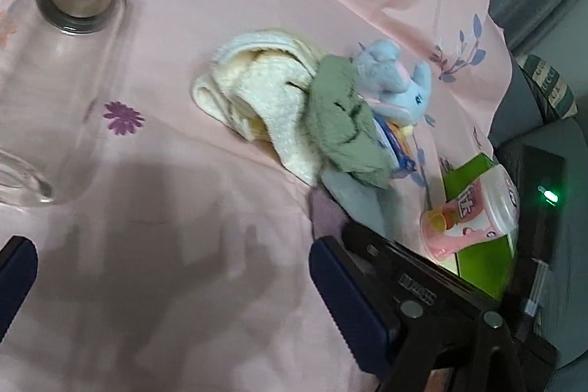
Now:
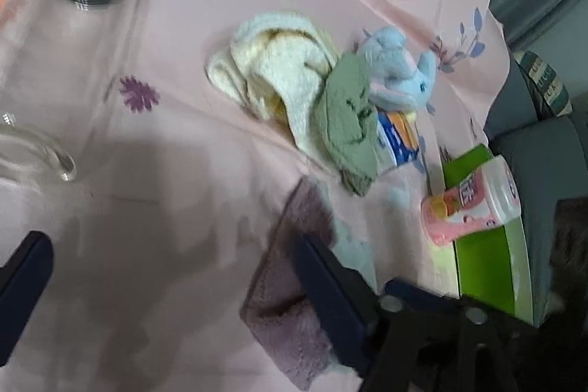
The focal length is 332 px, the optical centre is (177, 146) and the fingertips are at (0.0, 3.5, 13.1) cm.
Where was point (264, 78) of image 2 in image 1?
[244, 99]
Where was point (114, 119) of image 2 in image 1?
[98, 143]
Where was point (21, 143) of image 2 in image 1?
[4, 168]
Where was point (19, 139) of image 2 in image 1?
[2, 164]
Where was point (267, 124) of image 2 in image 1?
[253, 144]
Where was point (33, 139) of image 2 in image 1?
[15, 165]
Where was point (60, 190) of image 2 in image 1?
[43, 211]
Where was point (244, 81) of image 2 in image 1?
[227, 103]
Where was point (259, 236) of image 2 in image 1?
[241, 256]
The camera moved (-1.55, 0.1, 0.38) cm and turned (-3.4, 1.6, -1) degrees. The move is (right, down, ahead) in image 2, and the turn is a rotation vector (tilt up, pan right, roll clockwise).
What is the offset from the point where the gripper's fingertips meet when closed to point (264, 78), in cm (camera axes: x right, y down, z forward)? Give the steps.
In image 1: (244, 99)
Lens distortion: small
Without the rotation = (244, 99) rotated by (3.4, -1.6, 1) degrees = (236, 80)
Disparity in x = 236 - 264 = -28 px
Pixels from centre = 236 - 177 = 59 px
Depth = (focal length × move right - pixels from centre × move ahead) / disparity = (332 × (-1.55) - 59 × 0.38) / (-28) = (-514.6 - 22.42) / (-28) = -537.02 / (-28) = 19.2 cm
Right of the camera ≈ 5.2 cm
Down from the camera ≈ -4.1 cm
From the fingertips = (right, down, depth) - fingertips = (5.2, -4.1, 19.2) - (0.0, 3.5, 13.1) = (5.2, -7.6, 6.1) cm
If I closed now, would that point be between the fingertips? no
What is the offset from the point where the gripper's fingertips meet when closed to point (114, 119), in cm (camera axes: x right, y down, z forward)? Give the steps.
In image 1: (98, 143)
Lens distortion: small
Without the rotation = (98, 143) rotated by (3.4, -1.6, 1) degrees = (88, 122)
Disparity in x = 88 - 114 = -26 px
Pixels from centre = 88 - 177 = -89 px
Depth = (focal length × move right - pixels from centre × move ahead) / disparity = (332 × (-1.55) - (-89) × 0.38) / (-26) = (-514.6 - (-33.82)) / (-26) = -480.78 / (-26) = 18.5 cm
Right of the camera = (x - centre x) × depth / focal length = (114 - 177) × 18.5 / 332 = -3.5 cm
Down from the camera = (y - centre y) × depth / focal length = (119 - 146) × 18.5 / 332 = -1.5 cm
From the fingertips = (right, down, depth) - fingertips = (-3.5, -1.5, 18.5) - (0.0, 3.5, 13.1) = (-3.5, -5.0, 5.4) cm
If I closed now, would that point be between the fingertips? no
